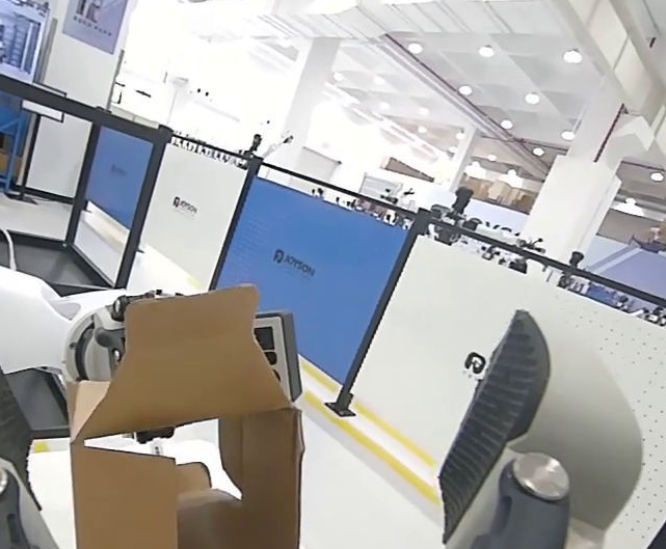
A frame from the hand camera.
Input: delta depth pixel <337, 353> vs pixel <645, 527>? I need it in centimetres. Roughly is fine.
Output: 94 cm
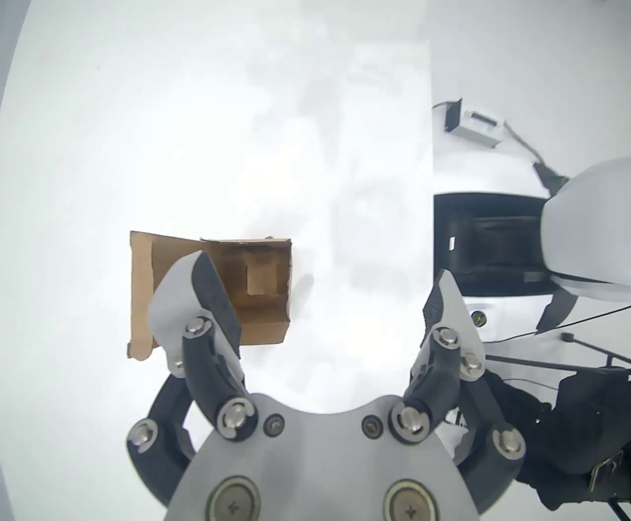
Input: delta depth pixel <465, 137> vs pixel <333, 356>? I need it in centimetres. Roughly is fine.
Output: 73 cm
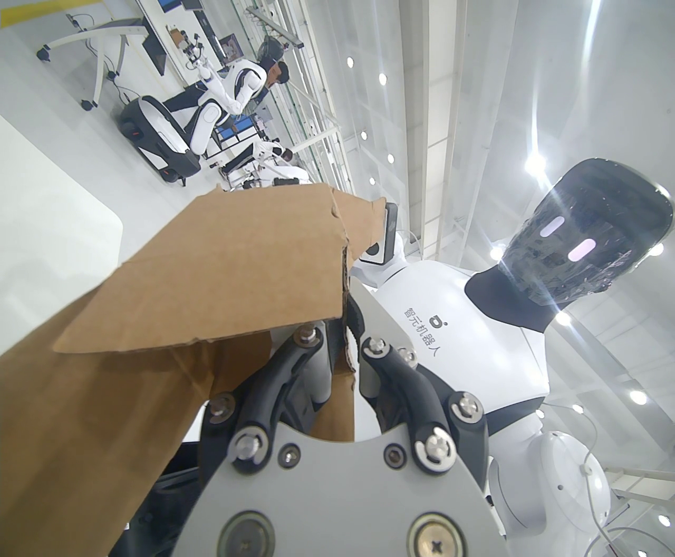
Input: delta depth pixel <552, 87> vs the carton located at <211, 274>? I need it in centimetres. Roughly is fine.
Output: 299 cm
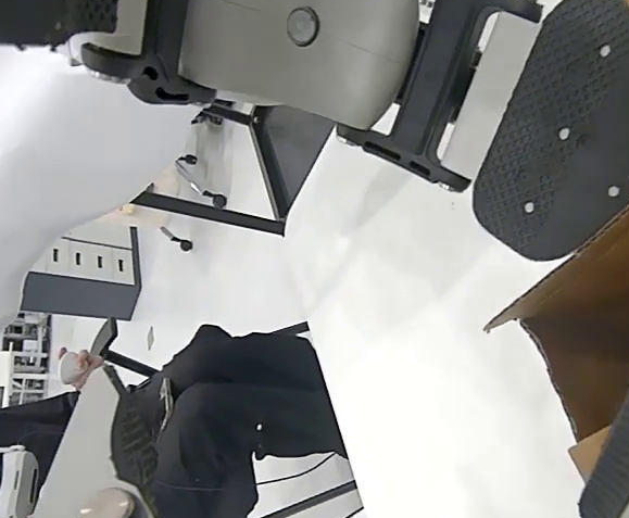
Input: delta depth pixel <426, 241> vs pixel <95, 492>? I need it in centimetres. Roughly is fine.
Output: 25 cm
